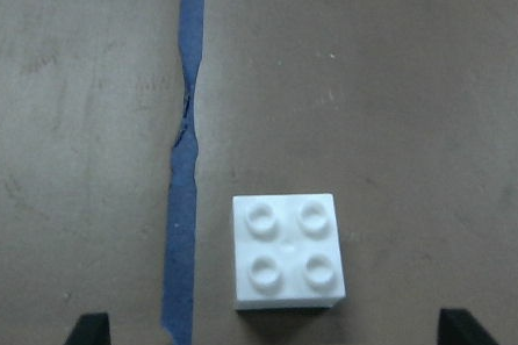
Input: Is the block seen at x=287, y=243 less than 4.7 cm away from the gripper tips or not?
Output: yes
